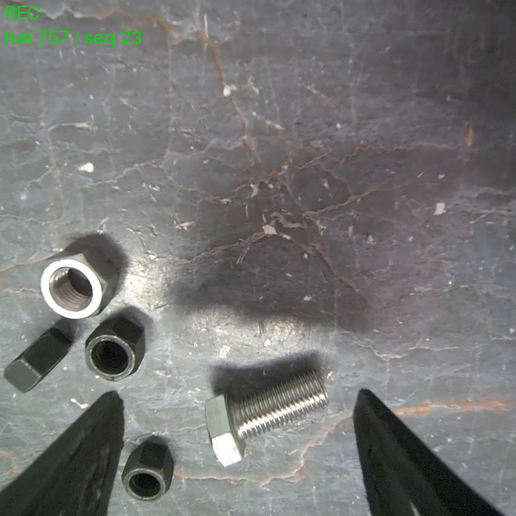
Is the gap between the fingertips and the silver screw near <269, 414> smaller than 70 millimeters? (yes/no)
Yes
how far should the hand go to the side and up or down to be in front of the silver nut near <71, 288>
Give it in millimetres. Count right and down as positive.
[-64, -23]
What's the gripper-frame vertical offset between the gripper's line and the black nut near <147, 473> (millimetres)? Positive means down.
66
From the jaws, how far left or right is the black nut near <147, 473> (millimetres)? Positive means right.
-43
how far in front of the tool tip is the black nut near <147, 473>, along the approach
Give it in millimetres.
17
